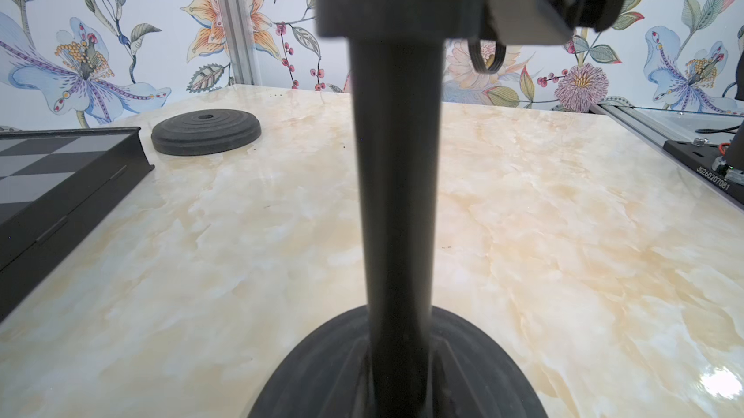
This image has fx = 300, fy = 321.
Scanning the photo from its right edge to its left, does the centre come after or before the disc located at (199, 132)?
before

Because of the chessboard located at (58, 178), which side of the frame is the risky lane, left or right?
left

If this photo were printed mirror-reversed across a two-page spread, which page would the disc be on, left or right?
right

